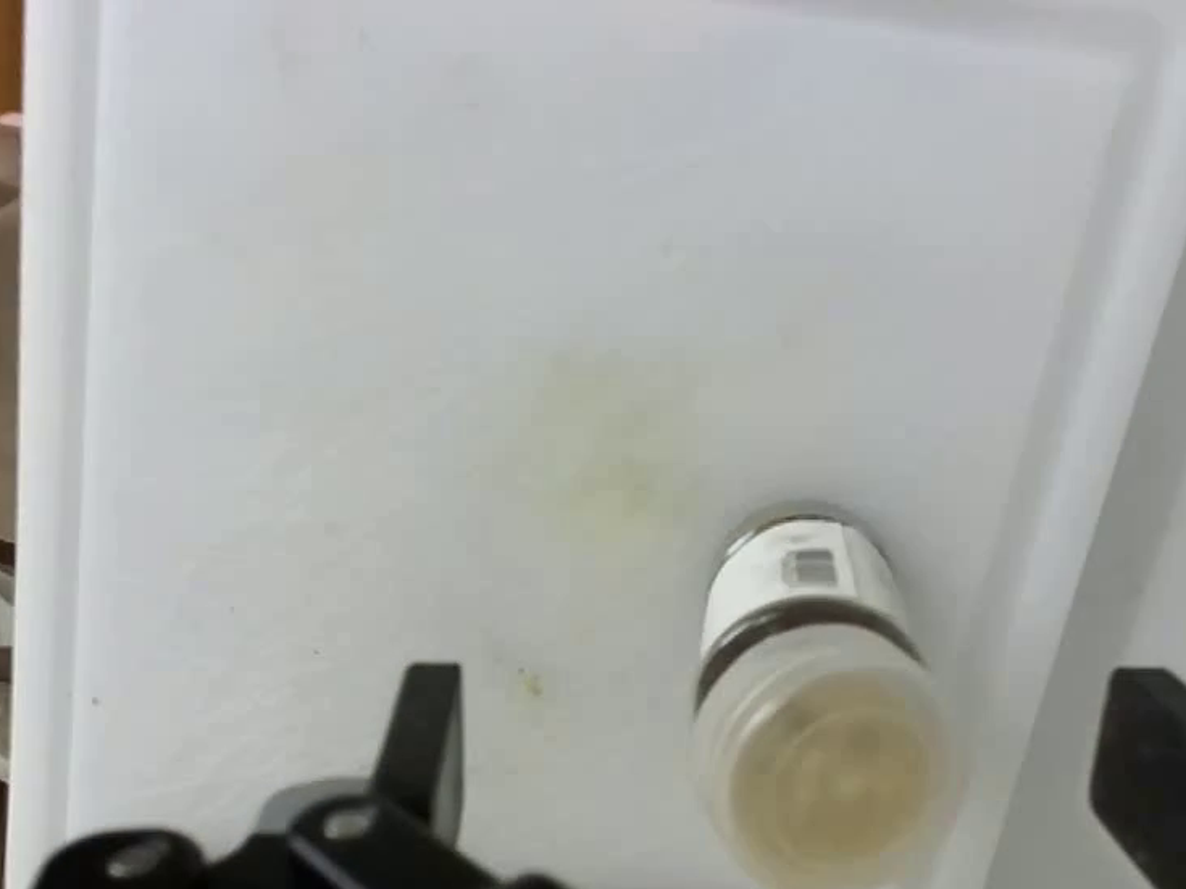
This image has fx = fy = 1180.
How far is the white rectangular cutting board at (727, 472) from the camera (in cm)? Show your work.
Actual size ≈ 28.9 cm
Edges: (22, 456), (1108, 481)
Size in pixels = √((1108 − 22)² + (481 − 456)²) = 1086 px
Distance = focal length × actual size ÷ size in pixels = 1180 × 28.9 ÷ 1086 = 31.4 cm
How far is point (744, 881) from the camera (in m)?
0.326
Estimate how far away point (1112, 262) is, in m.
0.268
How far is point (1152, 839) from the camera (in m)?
0.145
